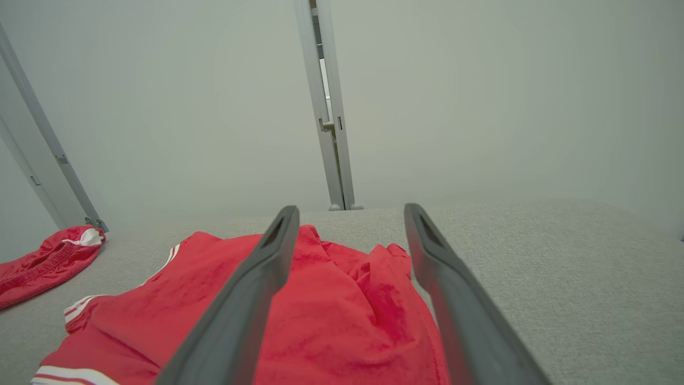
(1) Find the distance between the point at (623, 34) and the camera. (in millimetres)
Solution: About 541 millimetres.
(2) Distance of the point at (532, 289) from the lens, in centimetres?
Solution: About 27.1 centimetres.
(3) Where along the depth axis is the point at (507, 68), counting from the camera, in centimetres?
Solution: About 60.9 centimetres.
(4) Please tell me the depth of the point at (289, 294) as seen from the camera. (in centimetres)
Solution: About 30.0 centimetres.
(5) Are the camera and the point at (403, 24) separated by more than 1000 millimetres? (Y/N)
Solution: N.
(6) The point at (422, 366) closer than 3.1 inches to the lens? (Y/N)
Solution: N.
